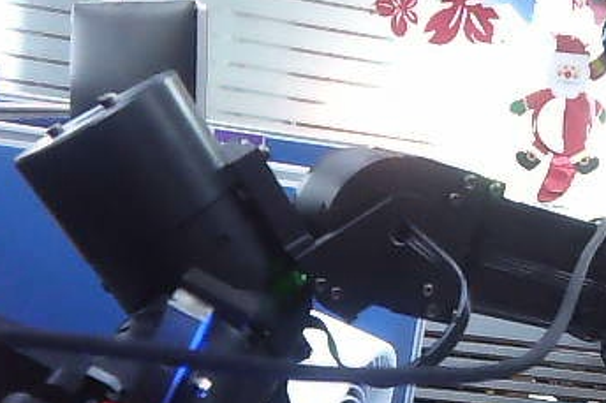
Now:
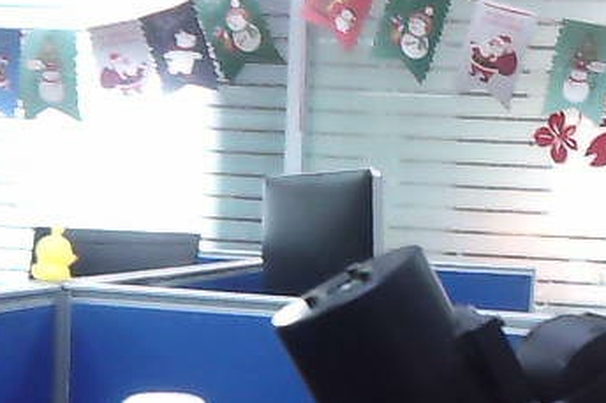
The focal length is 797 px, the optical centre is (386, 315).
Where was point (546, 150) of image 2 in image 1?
[387, 20]
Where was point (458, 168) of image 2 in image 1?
[295, 29]
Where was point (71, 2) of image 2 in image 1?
out of view
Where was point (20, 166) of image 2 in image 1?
out of view
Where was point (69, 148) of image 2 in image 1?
out of view
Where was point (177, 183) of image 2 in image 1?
out of view
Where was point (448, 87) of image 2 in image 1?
out of view
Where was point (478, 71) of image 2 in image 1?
out of view
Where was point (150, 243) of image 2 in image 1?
out of view
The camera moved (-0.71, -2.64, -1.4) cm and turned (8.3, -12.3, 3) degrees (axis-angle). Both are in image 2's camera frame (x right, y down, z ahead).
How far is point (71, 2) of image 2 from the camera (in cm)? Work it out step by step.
Same point in image 1: out of view, so can't triangulate
Depth ≈ 210.6 cm
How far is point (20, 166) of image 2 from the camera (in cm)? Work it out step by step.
Same point in image 1: out of view, so can't triangulate
Depth ≈ 214.6 cm
